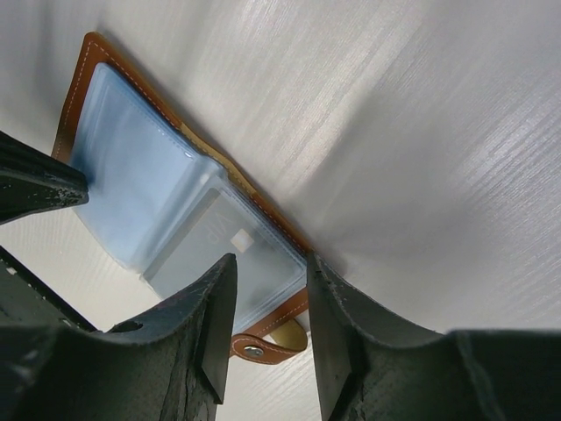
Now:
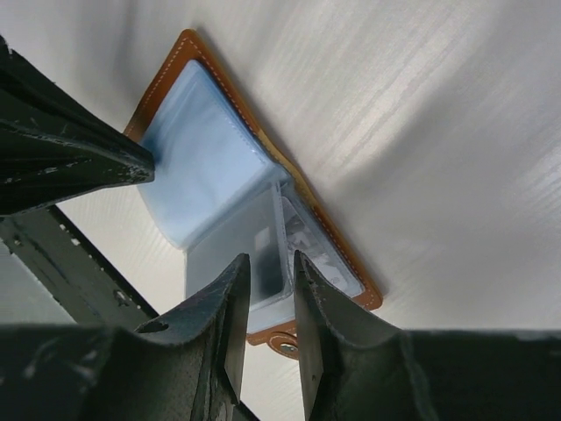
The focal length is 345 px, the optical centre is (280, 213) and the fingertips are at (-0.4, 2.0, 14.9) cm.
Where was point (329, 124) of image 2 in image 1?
[261, 137]
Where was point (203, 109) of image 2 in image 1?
[121, 113]
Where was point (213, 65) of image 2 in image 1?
[124, 67]
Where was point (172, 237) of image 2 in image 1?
[118, 256]
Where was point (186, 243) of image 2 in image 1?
[133, 260]
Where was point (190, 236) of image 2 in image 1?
[136, 253]
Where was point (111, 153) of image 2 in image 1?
[34, 176]
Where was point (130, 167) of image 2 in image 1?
[58, 190]
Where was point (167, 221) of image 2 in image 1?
[112, 241]
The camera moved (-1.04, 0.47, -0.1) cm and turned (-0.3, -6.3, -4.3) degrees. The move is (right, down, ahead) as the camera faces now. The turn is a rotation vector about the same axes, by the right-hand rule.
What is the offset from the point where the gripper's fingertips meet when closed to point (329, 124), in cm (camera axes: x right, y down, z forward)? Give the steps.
Match in image 1: (261, 137)
Lens distortion: small
Without the rotation = (261, 137) rotated by (0.3, 6.3, 4.3) degrees = (305, 135)
Shift in x = 305 − 329 = -24 px
Pixels from centre = 305 − 280 = 25 px
Depth = (focal length × move right − pixels from centre × move ahead) ÷ shift = (345 × (-1.04) − 25 × (-0.1)) ÷ (-24) = (-358.8 − (-2.5)) ÷ (-24) = -356.3 ÷ (-24) = 14.8 cm
Right of the camera = (x − centre x) × depth ÷ focal length = (329 − 280) × 14.8 ÷ 345 = 2.1 cm
Down from the camera = (y − centre y) × depth ÷ focal length = (124 − 213) × 14.8 ÷ 345 = -3.8 cm
From the fingertips = (right, down, depth) − fingertips = (2.1, -3.8, 14.8) − (-0.4, 2.0, 14.9) = (2.5, -5.8, -0.1) cm
Would closing now pinch that exact spot? no
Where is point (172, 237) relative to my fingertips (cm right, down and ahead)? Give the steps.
Match in image 1: (118, 256)
Lens distortion: too large to triangulate
Depth ≈ 21.1 cm
Right of the camera = (x − centre x) × depth ÷ focal length = (172 − 280) × 21.1 ÷ 345 = -6.6 cm
Down from the camera = (y − centre y) × depth ÷ focal length = (237 − 213) × 21.1 ÷ 345 = 1.5 cm
From the fingertips = (right, down, depth) − fingertips = (-6.6, 1.5, 21.1) − (-0.4, 2.0, 14.9) = (-6.2, -0.5, 6.2) cm
Would closing now pinch that exact spot? no
